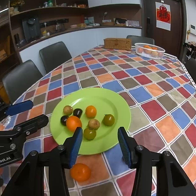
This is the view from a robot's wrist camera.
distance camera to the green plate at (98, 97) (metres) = 0.307
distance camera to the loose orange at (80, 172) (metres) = 0.132
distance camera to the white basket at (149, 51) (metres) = 0.554
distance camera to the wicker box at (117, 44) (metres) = 0.765
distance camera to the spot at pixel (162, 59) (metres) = 0.587
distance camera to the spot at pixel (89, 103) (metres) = 0.297
